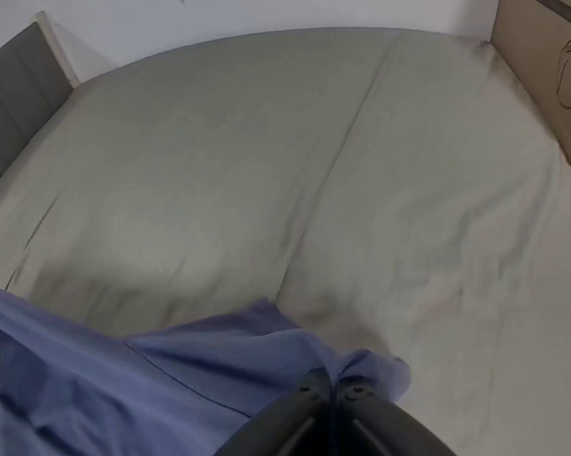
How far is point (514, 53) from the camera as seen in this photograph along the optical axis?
0.48m

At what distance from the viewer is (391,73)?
1.639 ft

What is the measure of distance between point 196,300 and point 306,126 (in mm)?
290

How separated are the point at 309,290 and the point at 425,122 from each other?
31.4 cm

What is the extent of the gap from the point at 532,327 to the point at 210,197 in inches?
15.78

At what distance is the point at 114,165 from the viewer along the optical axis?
0.48 metres

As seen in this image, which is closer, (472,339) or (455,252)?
(472,339)

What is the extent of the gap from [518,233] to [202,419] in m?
0.38

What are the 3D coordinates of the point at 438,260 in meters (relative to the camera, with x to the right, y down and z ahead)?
(0.154, 0.032, 0.272)

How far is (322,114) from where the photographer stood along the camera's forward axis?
0.44 meters

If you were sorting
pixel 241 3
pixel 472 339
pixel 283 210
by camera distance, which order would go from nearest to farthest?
1. pixel 472 339
2. pixel 283 210
3. pixel 241 3

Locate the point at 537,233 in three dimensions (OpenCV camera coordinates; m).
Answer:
(0.293, 0.002, 0.262)

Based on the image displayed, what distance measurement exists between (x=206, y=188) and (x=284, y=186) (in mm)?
108

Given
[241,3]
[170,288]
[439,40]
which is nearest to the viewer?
[170,288]

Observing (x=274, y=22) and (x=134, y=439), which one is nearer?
(x=134, y=439)

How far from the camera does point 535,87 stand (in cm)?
41.3

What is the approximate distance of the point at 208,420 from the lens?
21.8 cm

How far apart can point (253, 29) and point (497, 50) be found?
695 millimetres

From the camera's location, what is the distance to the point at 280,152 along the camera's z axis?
0.40 meters

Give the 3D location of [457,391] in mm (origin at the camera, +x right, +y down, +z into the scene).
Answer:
(144, 141, 198)

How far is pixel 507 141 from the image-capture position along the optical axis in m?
0.35

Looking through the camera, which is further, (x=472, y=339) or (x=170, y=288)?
(x=170, y=288)

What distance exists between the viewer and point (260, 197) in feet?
1.19
